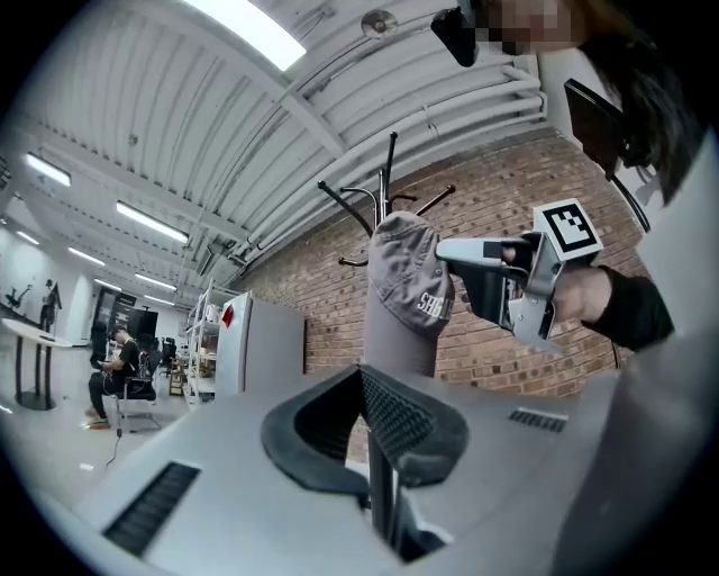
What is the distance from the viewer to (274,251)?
2368 millimetres

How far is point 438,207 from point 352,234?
78.2cm

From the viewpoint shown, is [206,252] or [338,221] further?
[206,252]

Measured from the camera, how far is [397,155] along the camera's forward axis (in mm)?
1214

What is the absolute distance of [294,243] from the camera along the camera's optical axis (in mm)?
2097

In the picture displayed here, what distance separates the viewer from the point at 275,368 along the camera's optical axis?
1.068 m

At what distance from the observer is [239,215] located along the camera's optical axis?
6.850ft

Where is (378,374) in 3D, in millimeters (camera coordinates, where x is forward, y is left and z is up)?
(93, -11, -52)

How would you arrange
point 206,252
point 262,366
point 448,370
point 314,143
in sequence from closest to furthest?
point 448,370, point 262,366, point 314,143, point 206,252

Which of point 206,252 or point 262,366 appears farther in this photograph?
point 206,252

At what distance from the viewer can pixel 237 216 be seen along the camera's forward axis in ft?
6.874

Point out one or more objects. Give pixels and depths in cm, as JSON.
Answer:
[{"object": "cap", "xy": [407, 276], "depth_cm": 21.6}, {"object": "stand", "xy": [388, 170], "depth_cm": 47.2}]

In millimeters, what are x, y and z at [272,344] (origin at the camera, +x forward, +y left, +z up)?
(1103, 629, -420)

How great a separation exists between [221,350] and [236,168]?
1.885 m

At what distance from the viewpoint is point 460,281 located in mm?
907

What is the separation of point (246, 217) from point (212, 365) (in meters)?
2.746

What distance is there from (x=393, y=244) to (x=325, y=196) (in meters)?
1.625

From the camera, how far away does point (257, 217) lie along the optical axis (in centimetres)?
217.9
